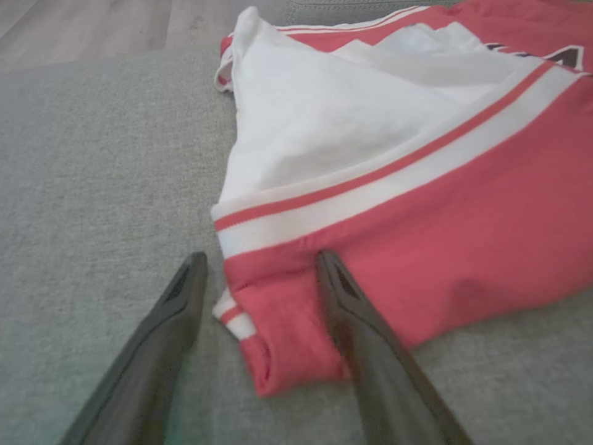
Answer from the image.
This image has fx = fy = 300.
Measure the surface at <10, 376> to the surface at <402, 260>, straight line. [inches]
About 5 in
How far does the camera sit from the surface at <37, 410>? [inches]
About 3 in
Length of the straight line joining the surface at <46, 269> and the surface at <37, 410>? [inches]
About 2 in
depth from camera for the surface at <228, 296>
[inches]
About 4 in
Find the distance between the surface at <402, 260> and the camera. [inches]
About 4 in
